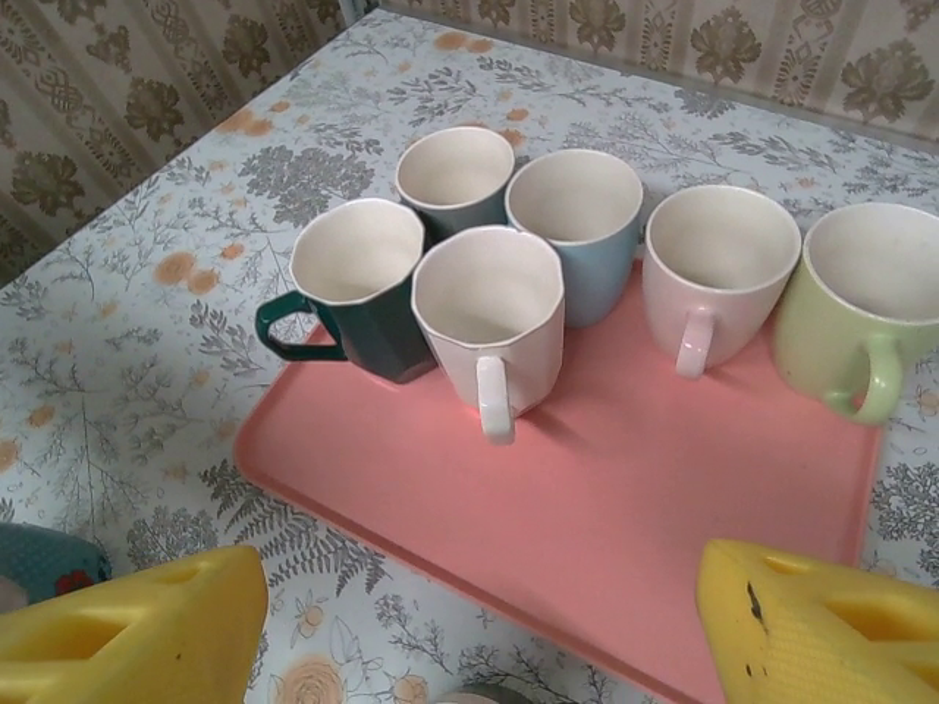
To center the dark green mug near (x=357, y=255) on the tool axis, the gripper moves 7.5 cm to the left and 3.0 cm down.
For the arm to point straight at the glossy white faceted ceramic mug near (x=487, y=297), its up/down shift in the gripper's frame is 4.6 cm down.
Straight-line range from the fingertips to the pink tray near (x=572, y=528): 26.3 cm.
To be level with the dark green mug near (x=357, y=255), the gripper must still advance 29.5 cm.
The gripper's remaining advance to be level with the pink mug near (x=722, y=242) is 27.3 cm.
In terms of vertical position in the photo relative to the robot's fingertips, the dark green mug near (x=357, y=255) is further up.
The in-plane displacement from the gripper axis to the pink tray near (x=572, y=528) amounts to 5.9 cm to the right and 16.7 cm down.
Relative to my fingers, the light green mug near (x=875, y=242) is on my right.
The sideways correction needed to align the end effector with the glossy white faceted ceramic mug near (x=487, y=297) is 0.9 cm to the right.
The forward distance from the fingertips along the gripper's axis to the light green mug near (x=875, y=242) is 24.1 cm.
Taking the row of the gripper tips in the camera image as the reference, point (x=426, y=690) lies below it.
